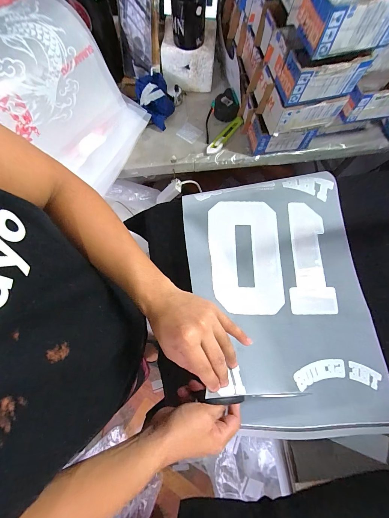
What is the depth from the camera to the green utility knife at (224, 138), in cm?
66.1
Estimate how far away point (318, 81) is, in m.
0.436
